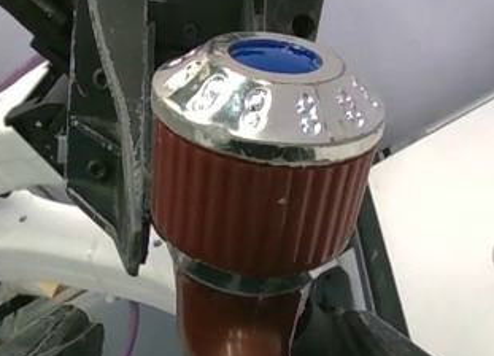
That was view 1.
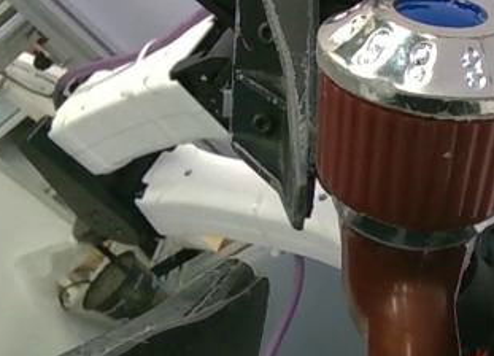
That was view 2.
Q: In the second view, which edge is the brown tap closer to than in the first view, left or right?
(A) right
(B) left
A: (A)
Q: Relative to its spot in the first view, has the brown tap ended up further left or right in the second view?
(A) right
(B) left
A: (A)
